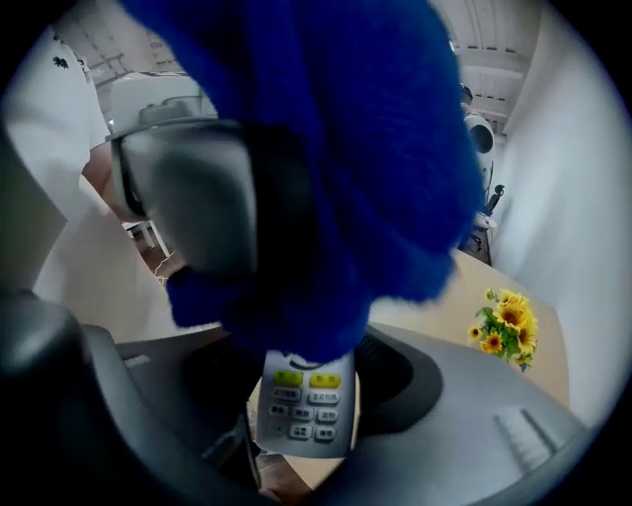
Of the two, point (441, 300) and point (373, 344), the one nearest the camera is point (373, 344).
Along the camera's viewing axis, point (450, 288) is 16 inches out.
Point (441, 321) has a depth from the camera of 12 inches.
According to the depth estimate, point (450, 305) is 14 inches from the camera.
